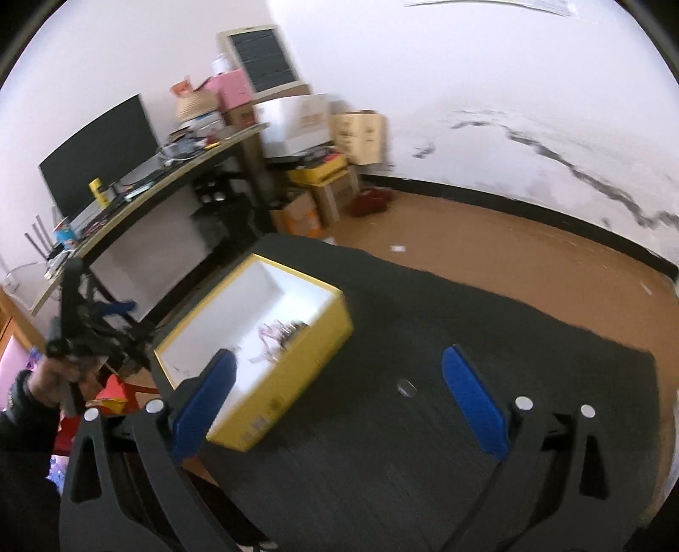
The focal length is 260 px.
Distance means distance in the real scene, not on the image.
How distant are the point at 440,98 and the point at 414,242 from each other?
0.843 meters

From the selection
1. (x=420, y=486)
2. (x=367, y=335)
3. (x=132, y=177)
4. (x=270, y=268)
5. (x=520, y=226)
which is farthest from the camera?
(x=520, y=226)

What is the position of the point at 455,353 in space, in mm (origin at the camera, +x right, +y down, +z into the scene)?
(49, 32, 101)

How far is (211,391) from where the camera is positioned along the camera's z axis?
8.6 cm

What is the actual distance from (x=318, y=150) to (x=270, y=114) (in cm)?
34.5

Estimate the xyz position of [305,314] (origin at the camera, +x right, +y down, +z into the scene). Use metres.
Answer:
(-0.076, 0.075, 0.540)

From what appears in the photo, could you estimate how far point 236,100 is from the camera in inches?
44.37

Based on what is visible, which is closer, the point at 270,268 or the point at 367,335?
the point at 367,335

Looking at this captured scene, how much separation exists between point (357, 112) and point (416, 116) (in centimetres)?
35.9

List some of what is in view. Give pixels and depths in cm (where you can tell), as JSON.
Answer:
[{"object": "ring", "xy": [406, 387]}, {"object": "box", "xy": [271, 374], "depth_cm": 34.0}, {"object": "desk", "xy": [165, 184], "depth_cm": 70.9}]

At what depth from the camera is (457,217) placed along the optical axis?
1.397 metres

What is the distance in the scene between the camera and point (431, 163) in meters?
1.450

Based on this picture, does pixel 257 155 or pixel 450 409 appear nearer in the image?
pixel 450 409

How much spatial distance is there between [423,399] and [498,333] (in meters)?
0.183

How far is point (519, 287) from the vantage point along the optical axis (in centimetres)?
96.4

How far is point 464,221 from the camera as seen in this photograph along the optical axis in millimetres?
1353

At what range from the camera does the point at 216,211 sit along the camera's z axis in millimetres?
1143

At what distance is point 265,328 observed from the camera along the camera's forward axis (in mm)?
533
